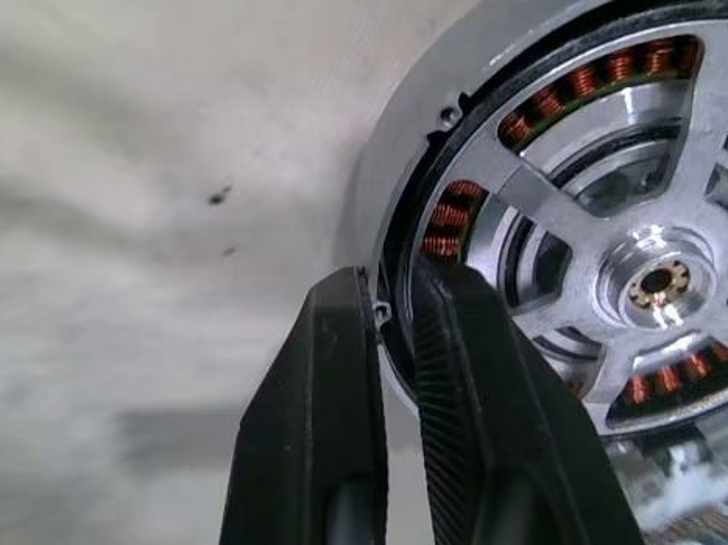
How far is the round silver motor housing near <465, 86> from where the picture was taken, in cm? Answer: 9.1 cm.
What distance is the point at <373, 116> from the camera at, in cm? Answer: 11.3 cm.
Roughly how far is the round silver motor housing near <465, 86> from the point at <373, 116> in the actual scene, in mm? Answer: 26 mm.
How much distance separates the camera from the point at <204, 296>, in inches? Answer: 4.6 in.
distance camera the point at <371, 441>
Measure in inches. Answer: 2.5 in.
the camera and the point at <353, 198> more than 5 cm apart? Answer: Yes.
